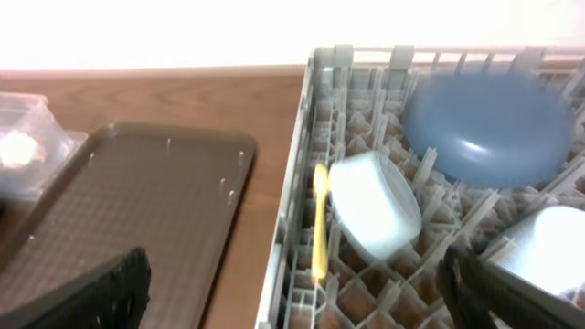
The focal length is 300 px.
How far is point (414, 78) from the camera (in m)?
0.47
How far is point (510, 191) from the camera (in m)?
0.38
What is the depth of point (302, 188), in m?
0.38
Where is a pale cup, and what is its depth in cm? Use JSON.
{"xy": [548, 247], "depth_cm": 25.2}
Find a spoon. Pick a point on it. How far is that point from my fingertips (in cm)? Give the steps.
Where the fingertips would meet: pixel (289, 272), depth ≈ 9.5 cm
Spoon: pixel (318, 228), depth ≈ 35.9 cm
Forward = object depth - fingertip depth = 35.9 - 9.5 = 26.4 cm
Right of the fingertips ≈ 3.5 cm
Down from the fingertips ≈ 4.3 cm
Distance = sqrt(forward^2 + right^2 + down^2) = sqrt(26.4^2 + 3.5^2 + 4.3^2) = 27.0 cm
